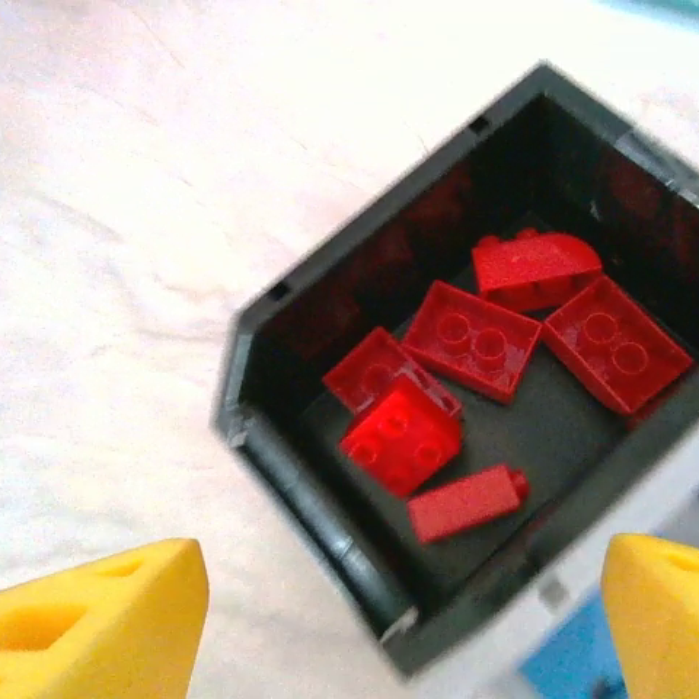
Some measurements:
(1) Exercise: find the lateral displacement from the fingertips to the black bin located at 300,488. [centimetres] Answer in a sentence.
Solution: Seen from the wrist camera, the black bin located at 300,488 is offset from the fingertips by 3.5 centimetres left.
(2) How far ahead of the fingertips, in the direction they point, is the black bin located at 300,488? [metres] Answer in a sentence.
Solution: Along the tool axis, the black bin located at 300,488 sits beyond the tool tip by 0.094 metres.
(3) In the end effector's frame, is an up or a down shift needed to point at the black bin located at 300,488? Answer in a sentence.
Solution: In the gripper frame, the vertical direction toward the black bin located at 300,488 is down.
